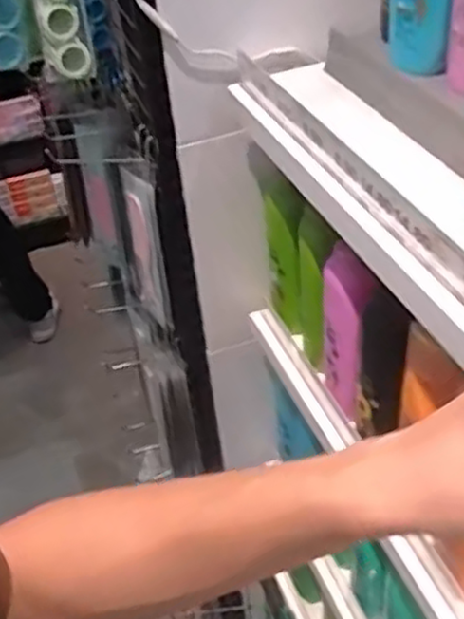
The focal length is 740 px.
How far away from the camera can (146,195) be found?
790 millimetres

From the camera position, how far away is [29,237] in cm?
250.7

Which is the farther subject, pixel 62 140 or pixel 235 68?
pixel 62 140

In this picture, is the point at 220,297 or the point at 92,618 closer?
the point at 92,618

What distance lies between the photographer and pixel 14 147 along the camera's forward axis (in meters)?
2.35

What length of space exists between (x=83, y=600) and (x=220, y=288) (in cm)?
57.1

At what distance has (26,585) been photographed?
390 millimetres

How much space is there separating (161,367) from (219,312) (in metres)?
0.11

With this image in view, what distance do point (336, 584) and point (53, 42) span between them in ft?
2.42

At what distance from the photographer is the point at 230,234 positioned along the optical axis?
0.88m

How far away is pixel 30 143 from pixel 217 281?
5.389 feet

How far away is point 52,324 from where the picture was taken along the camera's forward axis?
88.19 inches

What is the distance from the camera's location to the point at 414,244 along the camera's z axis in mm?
496

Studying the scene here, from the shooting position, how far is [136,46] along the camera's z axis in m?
0.72

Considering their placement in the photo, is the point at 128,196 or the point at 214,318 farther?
the point at 214,318

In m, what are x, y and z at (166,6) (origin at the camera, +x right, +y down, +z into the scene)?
(-0.061, -0.279, 0.687)

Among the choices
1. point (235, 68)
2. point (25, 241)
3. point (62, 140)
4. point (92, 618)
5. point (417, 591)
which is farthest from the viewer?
point (25, 241)

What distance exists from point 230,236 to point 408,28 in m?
0.35

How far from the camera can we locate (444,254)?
0.46 metres

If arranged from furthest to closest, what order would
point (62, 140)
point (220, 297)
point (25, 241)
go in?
point (25, 241) > point (220, 297) > point (62, 140)

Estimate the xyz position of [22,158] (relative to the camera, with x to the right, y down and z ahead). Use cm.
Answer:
(-67.7, -48.6, 237.4)

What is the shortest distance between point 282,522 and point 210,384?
0.66 metres

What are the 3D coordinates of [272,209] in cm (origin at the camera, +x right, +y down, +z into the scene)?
(4.3, -10.7, 79.5)
